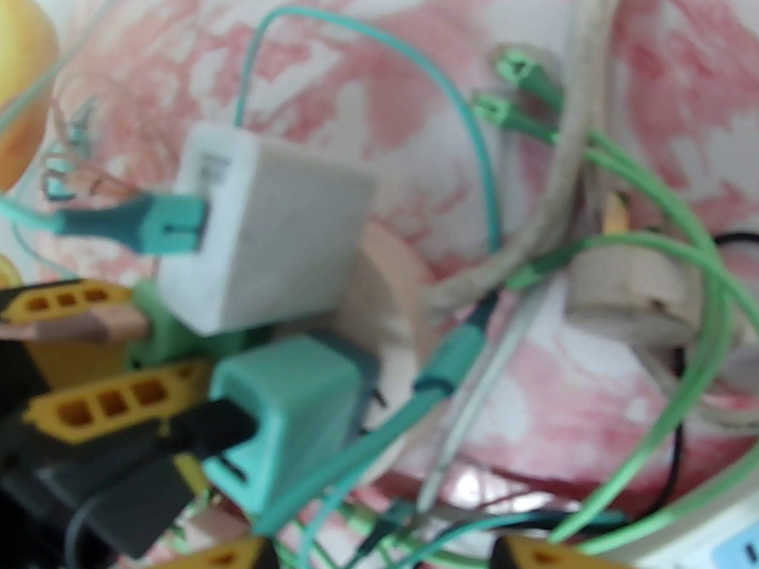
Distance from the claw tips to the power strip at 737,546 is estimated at 9.0 cm.
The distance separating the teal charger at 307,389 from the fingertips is 4.9 cm.
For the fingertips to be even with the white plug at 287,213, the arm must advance 5.8 cm.
